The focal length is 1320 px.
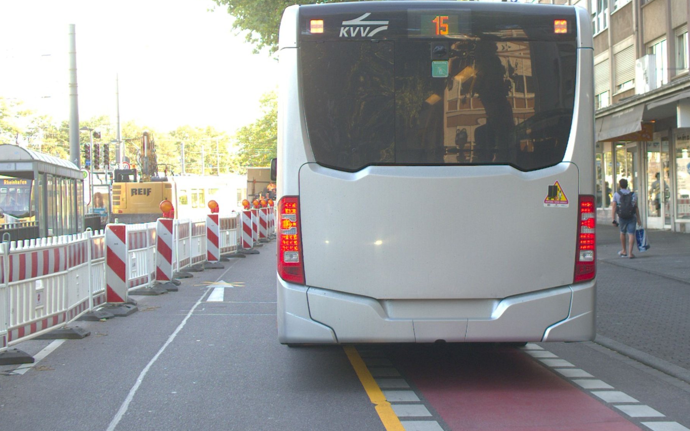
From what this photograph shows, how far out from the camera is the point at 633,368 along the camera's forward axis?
11908 mm

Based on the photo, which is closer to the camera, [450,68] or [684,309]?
[450,68]

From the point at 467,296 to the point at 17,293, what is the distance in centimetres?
462

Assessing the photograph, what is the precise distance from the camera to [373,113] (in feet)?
32.2

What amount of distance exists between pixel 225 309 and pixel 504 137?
28.3 feet

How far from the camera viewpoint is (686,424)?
29.6 feet

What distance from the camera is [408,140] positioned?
983cm

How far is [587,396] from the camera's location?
10294 millimetres

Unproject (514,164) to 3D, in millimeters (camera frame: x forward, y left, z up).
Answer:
(9935, -1280, 382)

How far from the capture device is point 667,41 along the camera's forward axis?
3970cm

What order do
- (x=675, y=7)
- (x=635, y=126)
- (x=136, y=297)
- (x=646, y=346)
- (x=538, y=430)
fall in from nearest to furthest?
(x=538, y=430), (x=646, y=346), (x=136, y=297), (x=635, y=126), (x=675, y=7)

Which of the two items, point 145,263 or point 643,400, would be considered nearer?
point 643,400

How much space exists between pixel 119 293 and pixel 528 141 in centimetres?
876

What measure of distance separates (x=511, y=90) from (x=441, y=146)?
0.68 metres

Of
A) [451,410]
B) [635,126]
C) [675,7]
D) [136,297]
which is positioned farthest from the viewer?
[675,7]

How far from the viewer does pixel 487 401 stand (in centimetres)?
992

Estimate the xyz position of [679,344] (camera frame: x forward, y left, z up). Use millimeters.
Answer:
(13404, -3413, -1309)

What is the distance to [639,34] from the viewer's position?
42937 mm

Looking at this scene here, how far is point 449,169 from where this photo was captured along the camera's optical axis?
389 inches

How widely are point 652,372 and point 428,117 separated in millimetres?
3473

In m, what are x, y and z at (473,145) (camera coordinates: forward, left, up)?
(9.84, -0.96, 0.52)

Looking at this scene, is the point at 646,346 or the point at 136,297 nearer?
the point at 646,346

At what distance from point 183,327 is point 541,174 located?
674cm
